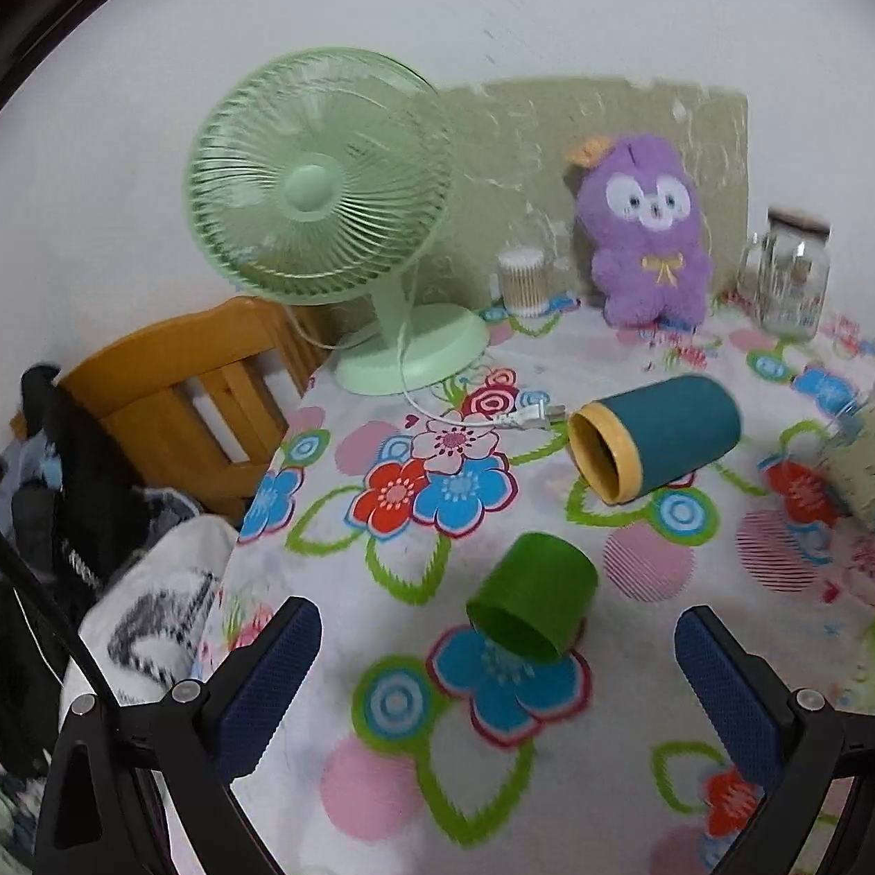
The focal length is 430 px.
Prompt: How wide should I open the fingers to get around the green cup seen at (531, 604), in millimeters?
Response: Around 48 mm.

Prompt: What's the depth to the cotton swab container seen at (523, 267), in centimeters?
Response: Around 42.9 cm.

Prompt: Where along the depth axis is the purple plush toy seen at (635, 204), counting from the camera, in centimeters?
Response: Around 35.0 cm.

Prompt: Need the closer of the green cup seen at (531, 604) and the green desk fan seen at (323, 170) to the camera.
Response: The green cup.

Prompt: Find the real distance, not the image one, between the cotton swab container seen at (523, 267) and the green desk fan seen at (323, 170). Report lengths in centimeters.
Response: Around 26.3 cm.

